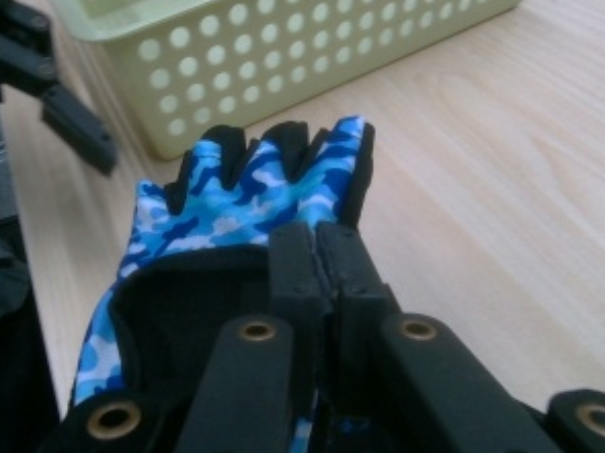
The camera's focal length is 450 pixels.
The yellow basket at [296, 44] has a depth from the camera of 23.6 centimetres.
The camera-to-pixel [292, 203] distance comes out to 13.3 centimetres.
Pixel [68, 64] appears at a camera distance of 31.4 centimetres.
